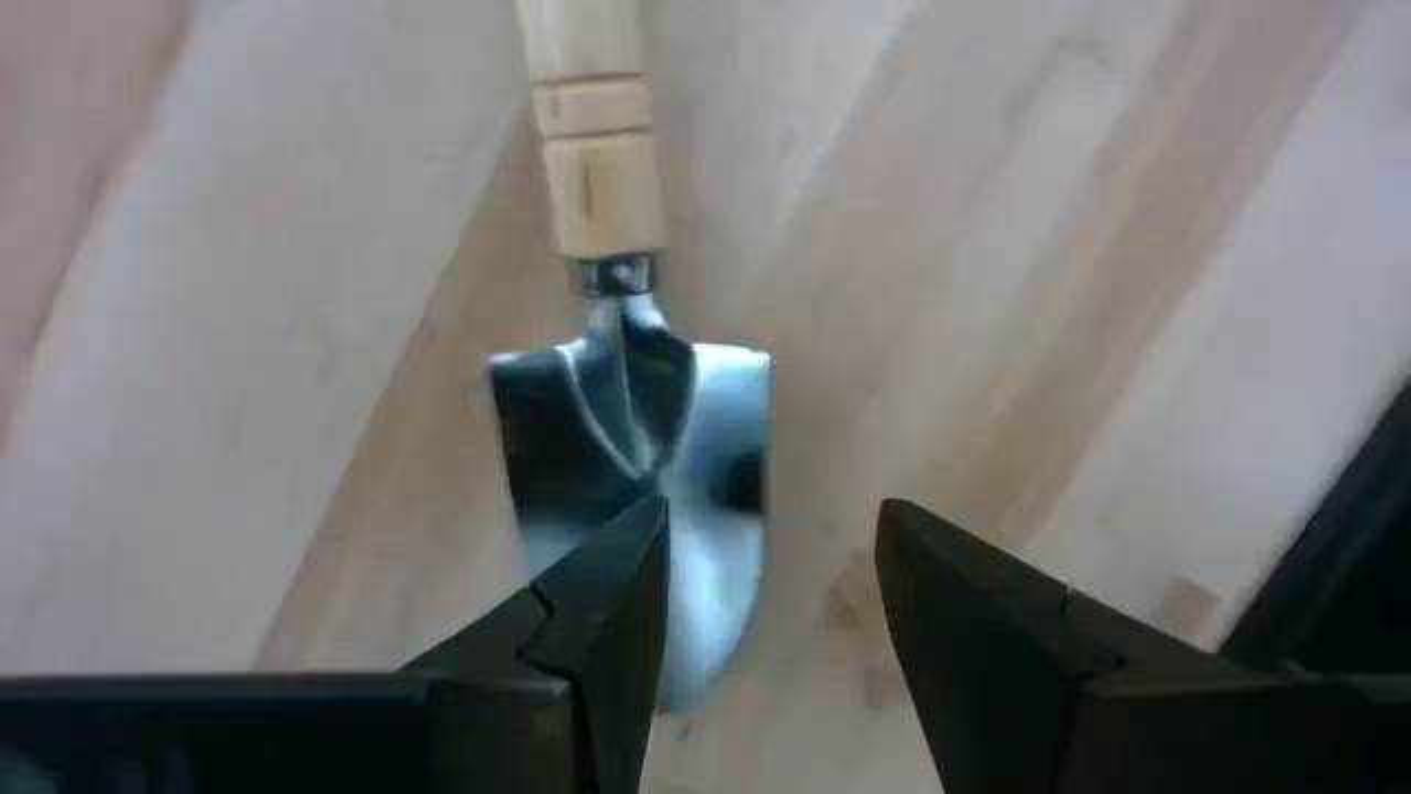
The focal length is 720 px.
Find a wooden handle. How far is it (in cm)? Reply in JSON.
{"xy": [576, 69], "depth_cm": 11.5}
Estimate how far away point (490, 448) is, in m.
0.142
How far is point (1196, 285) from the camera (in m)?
0.186
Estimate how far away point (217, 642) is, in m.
0.136
